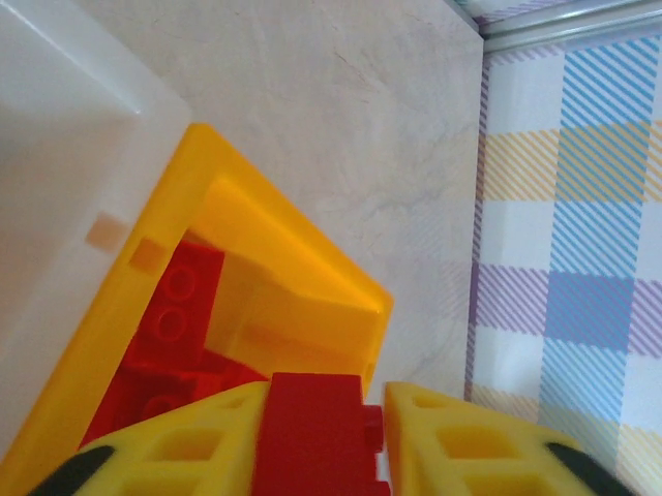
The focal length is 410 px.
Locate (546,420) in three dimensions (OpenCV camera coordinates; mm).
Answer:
(290, 224, 526)

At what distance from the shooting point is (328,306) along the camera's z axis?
0.604 feet

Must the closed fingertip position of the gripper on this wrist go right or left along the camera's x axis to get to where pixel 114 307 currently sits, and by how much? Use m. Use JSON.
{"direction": "left", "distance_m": 0.044}

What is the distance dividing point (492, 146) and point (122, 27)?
49.3cm

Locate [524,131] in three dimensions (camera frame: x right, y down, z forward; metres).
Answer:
(0.255, -0.150, 0.513)

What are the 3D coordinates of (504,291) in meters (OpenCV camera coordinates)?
(0.243, 0.058, 0.548)

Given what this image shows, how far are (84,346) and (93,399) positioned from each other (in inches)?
0.45

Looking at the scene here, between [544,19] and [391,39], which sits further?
[544,19]

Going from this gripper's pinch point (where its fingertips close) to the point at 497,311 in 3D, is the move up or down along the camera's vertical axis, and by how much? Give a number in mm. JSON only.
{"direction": "down", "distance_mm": 50}

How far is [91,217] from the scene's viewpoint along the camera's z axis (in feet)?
0.26

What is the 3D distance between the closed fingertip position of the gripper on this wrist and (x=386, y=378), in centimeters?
27.1

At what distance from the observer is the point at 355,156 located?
28.2cm

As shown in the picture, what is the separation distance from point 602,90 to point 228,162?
0.52 m

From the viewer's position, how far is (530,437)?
6.5 cm

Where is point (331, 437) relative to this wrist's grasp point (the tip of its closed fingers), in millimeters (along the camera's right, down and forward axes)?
(0, -1, -18)

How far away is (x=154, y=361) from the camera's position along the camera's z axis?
145 millimetres

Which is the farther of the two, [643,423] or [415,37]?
[643,423]

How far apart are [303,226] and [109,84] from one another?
6.7 centimetres

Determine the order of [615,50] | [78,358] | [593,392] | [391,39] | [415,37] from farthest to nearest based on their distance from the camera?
[593,392] > [615,50] > [415,37] > [391,39] > [78,358]

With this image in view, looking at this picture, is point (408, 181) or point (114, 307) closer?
point (114, 307)

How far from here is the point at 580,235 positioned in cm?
48.5

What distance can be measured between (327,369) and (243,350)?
0.169ft

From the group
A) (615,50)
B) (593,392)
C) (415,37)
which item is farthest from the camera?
(593,392)

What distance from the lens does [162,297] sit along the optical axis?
0.15m

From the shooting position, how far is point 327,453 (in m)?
0.07

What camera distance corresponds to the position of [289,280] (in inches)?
7.03

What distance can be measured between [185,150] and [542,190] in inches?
20.40
